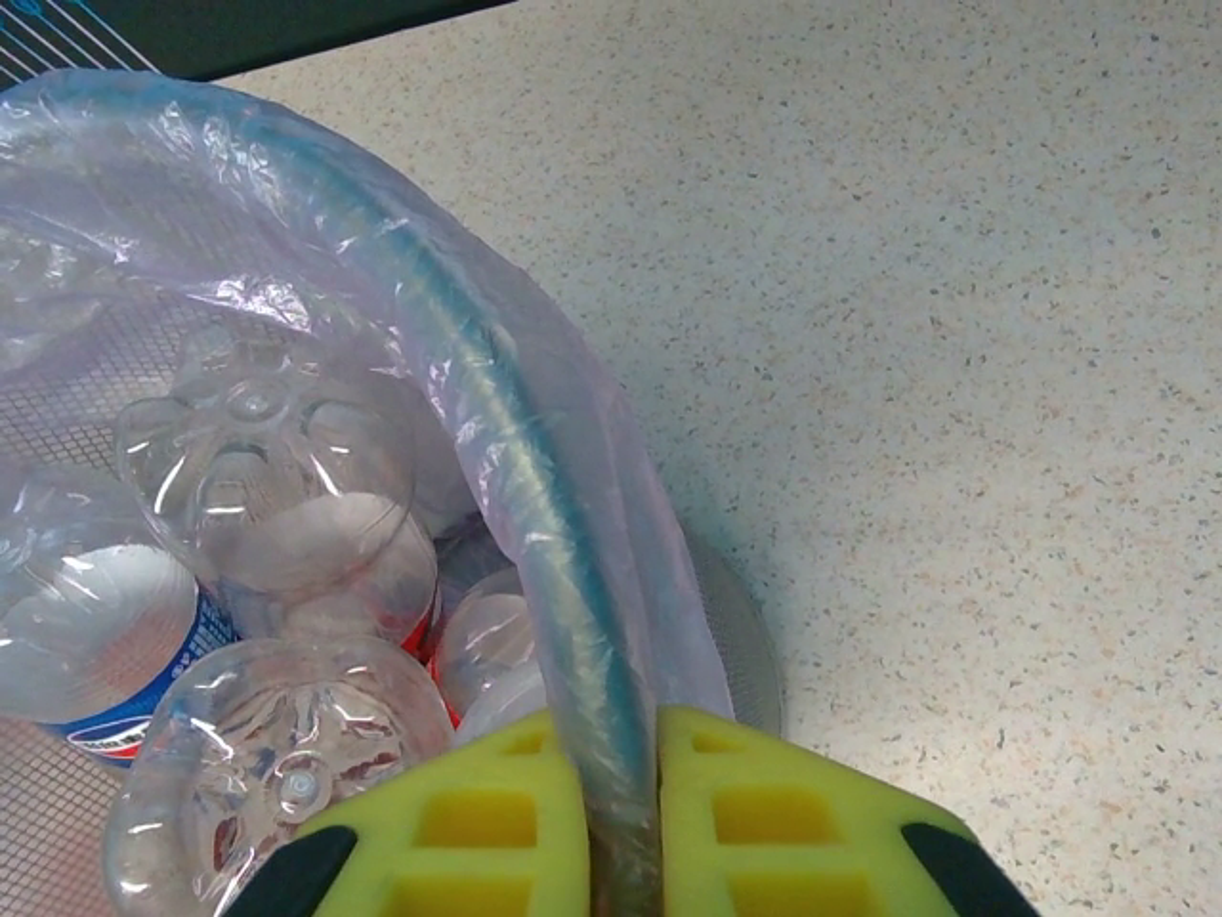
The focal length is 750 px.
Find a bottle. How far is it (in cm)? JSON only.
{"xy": [104, 616], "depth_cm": 20.7}
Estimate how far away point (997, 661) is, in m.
0.320
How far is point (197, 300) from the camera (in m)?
0.173
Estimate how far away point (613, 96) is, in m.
0.446
